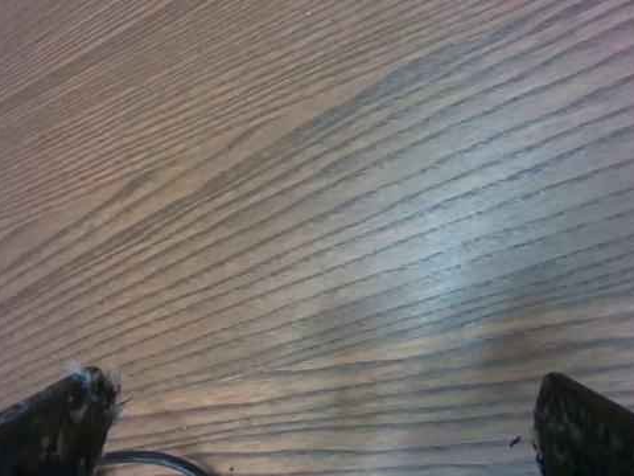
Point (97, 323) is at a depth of 245 mm.
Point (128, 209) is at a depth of 245 mm.
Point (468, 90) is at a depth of 182 mm.
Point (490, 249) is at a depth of 172 mm.
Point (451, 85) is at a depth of 185 mm.
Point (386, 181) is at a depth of 191 mm.
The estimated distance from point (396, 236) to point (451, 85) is 70 mm.
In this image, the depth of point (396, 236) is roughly 187 mm.
